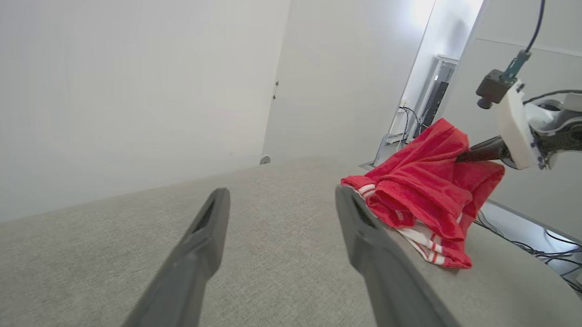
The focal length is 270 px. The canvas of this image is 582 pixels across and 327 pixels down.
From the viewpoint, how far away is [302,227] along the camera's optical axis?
314mm

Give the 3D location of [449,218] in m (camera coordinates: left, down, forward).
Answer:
(-0.206, 0.072, 0.351)

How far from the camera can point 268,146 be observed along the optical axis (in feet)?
2.383

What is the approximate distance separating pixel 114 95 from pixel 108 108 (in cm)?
2.1

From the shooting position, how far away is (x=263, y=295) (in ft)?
0.720

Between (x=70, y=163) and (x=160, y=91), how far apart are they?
0.575 feet

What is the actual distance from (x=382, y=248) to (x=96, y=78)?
0.444 m

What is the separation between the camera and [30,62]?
306mm

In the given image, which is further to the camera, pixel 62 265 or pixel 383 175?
pixel 383 175

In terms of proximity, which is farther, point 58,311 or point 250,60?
point 250,60

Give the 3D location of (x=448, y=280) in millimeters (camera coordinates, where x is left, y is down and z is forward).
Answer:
(-171, 127, 293)

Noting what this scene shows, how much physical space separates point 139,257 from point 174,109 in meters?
0.314

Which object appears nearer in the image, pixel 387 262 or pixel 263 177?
pixel 387 262

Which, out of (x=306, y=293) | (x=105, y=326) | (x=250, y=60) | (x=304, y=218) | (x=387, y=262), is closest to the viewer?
(x=387, y=262)

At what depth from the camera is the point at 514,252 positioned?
37.2cm

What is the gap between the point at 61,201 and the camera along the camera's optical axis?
0.400 metres

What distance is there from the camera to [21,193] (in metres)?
0.355

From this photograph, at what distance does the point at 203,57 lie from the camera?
472mm

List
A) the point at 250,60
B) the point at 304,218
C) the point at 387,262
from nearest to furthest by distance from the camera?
1. the point at 387,262
2. the point at 304,218
3. the point at 250,60

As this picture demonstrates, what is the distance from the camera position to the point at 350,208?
0.091 m

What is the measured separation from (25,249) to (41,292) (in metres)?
0.060

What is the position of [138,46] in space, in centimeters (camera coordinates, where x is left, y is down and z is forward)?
(22.8, -17.6, 38.7)
